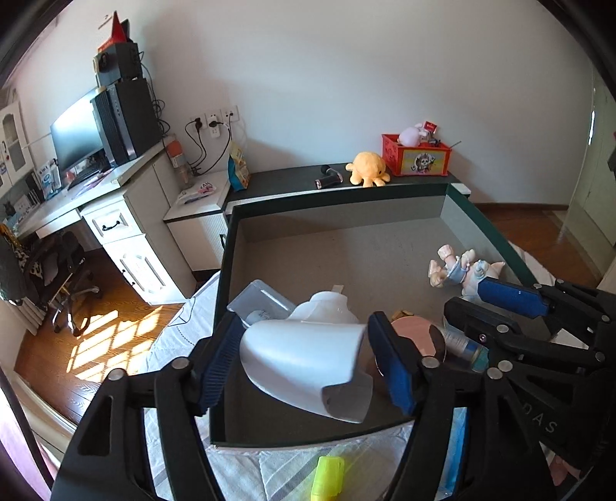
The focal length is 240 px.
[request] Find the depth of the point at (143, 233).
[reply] 0.788 m
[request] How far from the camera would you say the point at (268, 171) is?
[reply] 1.206 m
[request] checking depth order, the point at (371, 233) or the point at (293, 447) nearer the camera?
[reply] the point at (293, 447)
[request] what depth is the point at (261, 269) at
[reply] 0.252 m
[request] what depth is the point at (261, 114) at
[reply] 1.014 m
